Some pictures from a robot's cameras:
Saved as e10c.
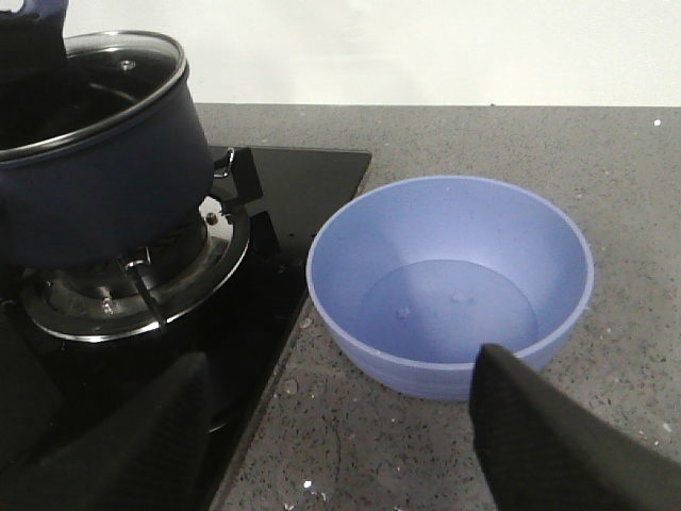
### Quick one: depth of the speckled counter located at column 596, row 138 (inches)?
18 inches

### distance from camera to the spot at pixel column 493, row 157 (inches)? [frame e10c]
18 inches

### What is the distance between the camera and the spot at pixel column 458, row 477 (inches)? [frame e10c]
10 inches

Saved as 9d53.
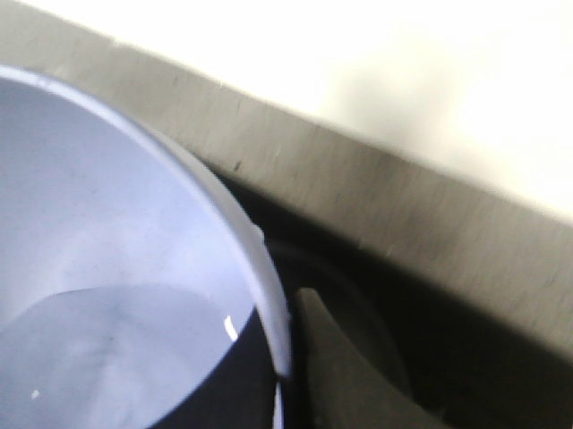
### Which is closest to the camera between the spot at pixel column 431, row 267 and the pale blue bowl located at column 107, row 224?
the pale blue bowl located at column 107, row 224

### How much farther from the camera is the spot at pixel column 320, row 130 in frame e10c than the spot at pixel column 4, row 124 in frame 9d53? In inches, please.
17 inches

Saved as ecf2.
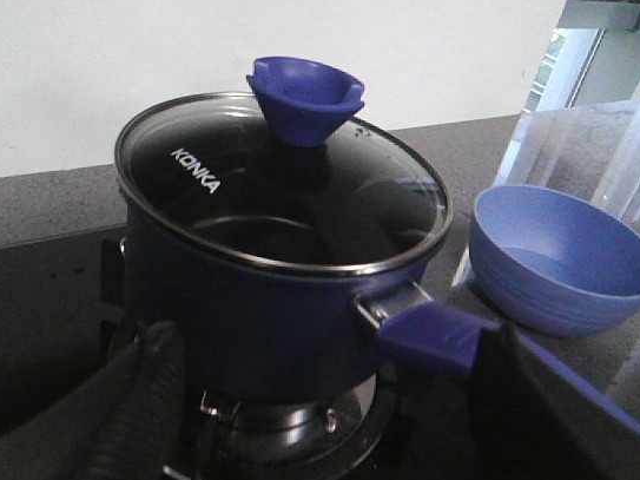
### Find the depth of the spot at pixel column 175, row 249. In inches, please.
9 inches

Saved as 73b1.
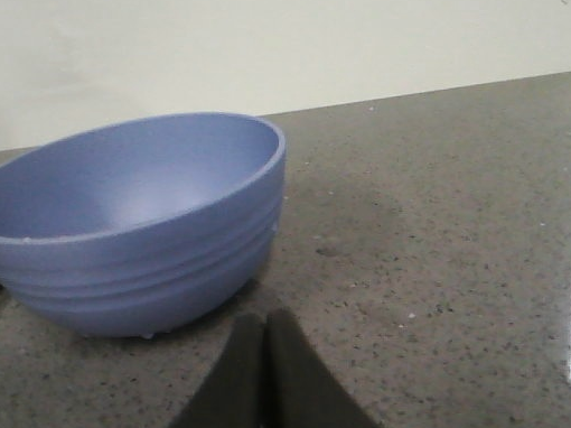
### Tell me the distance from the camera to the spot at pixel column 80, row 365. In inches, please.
10 inches

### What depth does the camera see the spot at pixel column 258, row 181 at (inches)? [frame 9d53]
17 inches

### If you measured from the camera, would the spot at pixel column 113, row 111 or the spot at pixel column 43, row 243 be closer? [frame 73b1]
the spot at pixel column 43, row 243

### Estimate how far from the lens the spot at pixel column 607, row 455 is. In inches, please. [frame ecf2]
3 inches

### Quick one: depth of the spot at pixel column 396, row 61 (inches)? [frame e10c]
21 inches

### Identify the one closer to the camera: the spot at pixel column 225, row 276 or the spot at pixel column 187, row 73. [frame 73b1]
the spot at pixel column 225, row 276

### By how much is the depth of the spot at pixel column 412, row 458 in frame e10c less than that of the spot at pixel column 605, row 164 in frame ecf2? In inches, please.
19 inches

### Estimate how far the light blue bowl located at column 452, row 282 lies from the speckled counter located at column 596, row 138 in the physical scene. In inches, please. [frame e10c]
9 inches

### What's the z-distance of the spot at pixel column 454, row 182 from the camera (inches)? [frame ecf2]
25 inches

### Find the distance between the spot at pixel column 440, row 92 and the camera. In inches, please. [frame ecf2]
29 inches

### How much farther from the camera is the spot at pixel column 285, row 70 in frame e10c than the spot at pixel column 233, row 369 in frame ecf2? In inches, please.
13 inches

